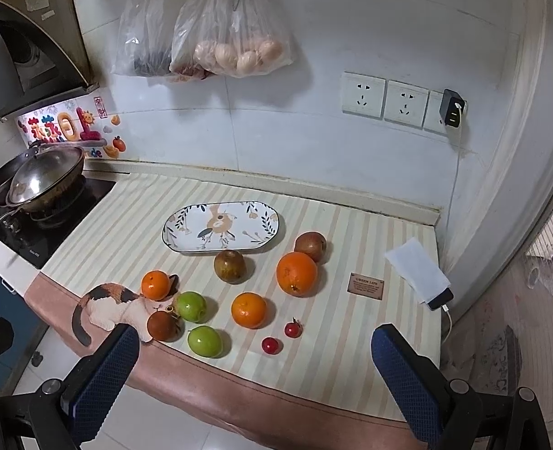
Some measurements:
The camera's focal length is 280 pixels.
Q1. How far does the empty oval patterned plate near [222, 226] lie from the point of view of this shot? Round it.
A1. 67 cm.

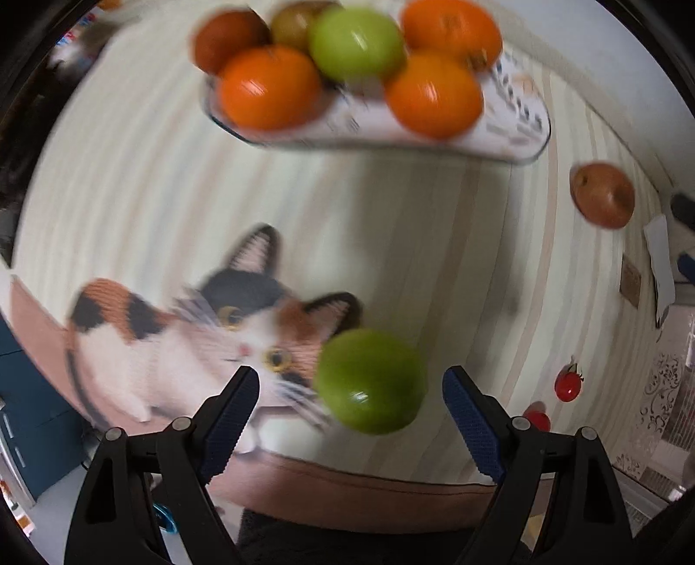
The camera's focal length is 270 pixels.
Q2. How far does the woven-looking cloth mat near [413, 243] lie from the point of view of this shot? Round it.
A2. 17 cm.

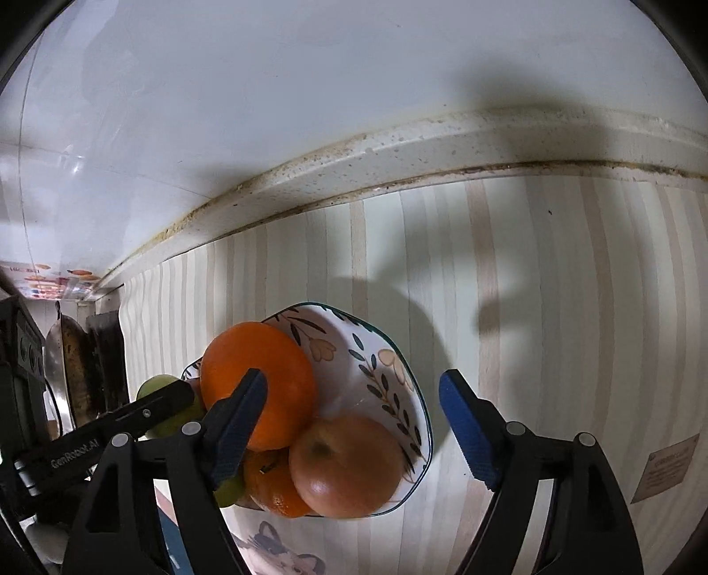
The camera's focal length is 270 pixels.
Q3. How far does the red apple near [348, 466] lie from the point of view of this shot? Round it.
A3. 11 cm.

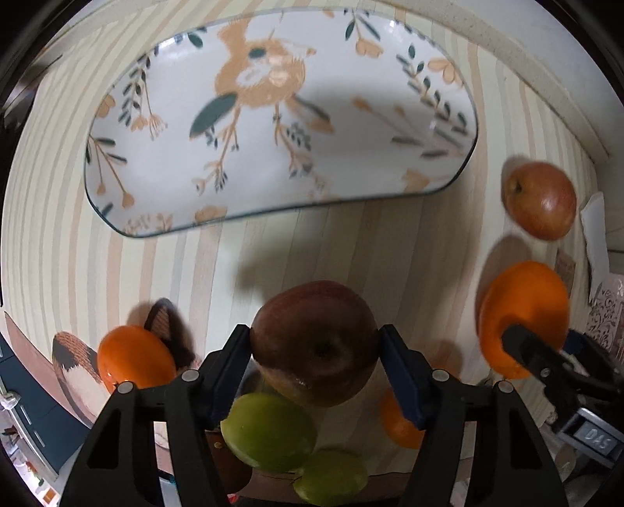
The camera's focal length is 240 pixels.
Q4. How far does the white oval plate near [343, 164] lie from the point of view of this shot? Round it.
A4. 11 cm.

